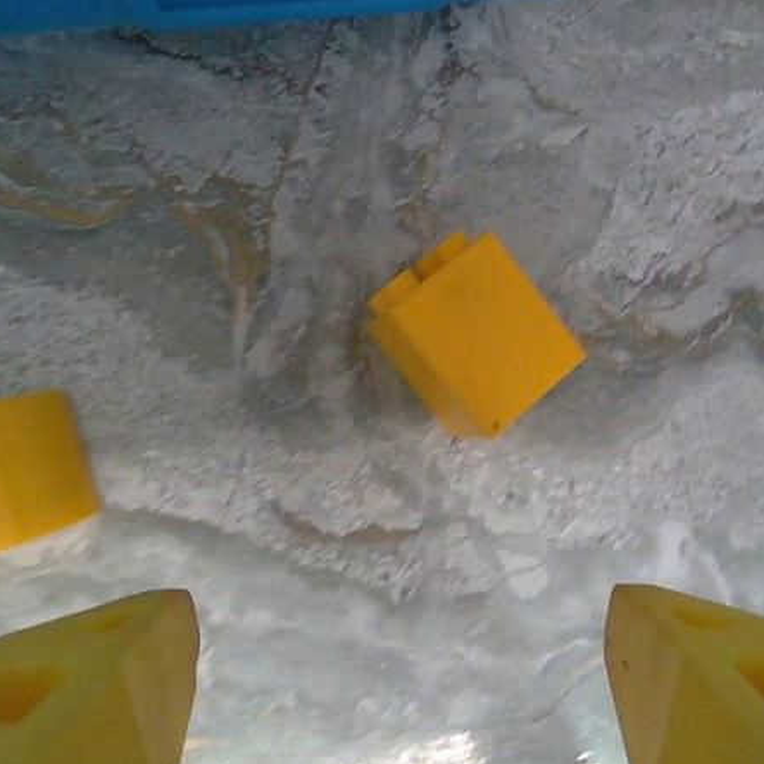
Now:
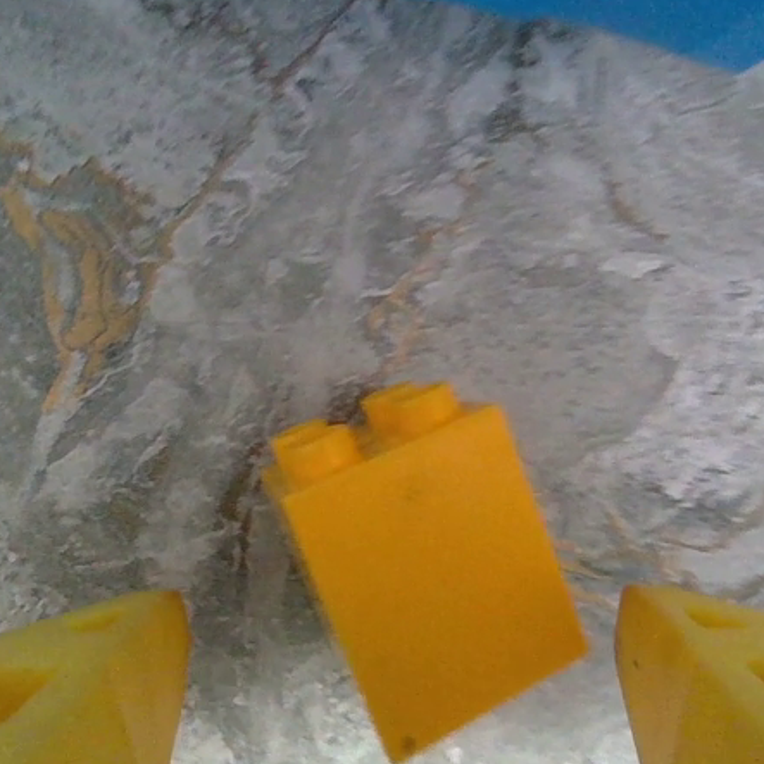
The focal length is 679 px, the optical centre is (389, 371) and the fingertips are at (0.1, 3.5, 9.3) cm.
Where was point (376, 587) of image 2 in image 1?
[452, 344]
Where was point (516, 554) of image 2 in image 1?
[525, 310]
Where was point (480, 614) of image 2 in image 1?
[515, 347]
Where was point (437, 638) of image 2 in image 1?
[495, 365]
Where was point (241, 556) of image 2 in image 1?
[370, 381]
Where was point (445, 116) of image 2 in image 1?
[411, 79]
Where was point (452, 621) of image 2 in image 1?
[501, 354]
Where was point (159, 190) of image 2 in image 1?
[257, 178]
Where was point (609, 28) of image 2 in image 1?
out of view
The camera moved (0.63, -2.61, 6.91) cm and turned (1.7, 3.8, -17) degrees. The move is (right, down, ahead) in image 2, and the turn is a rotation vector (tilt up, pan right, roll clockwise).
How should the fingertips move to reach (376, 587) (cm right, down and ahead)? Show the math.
Same point in image 1: (452, 344)
Lens distortion: small
With the camera's turn undone = (452, 344) rotated by (-1.7, -3.8, 17) degrees = (410, 377)
Shift in y = 377 - 587 = -210 px
Pixels from centre = 377 - 371 = 6 px
Depth = (focal length × move down - pixels from centre × move ahead) / shift = (679 × (-2.61) - 6 × 6.91) / (-210) = (-1772.19 - 41.46) / (-210) = -1813.65 / (-210) = 8.6 cm
Right of the camera = (x - centre x) × depth / focal length = (376 - 389) × 8.6 / 679 = -0.2 cm
Down from the camera = (y - centre y) × depth / focal length = (587 - 371) × 8.6 / 679 = 2.7 cm
From the fingertips = (right, down, depth) - fingertips = (-0.2, 2.7, 8.6) - (0.1, 3.5, 9.3) = (-0.3, -0.8, -0.7) cm
Would the fingertips close on that exact spot? yes
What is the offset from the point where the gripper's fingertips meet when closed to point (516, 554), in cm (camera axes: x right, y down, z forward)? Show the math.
Same point in image 1: (525, 310)
Lens distortion: small
With the camera's turn undone = (525, 310) rotated by (-1.7, -3.8, 17) degrees = (488, 366)
Shift in y = 366 - 554 = -188 px
Pixels from centre = 366 - 371 = -5 px
Depth = (focal length × move down - pixels from centre × move ahead) / shift = (679 × (-2.61) - (-5) × 6.91) / (-188) = (-1772.19 - (-34.55)) / (-188) = -1737.64 / (-188) = 9.2 cm
Right of the camera = (x - centre x) × depth / focal length = (516 - 389) × 9.2 / 679 = 1.7 cm
Down from the camera = (y - centre y) × depth / focal length = (554 - 371) × 9.2 / 679 = 2.5 cm
From the fingertips = (right, down, depth) - fingertips = (1.7, 2.5, 9.2) - (0.1, 3.5, 9.3) = (1.6, -1.0, -0.1) cm
Would the fingertips close on that exact spot? yes
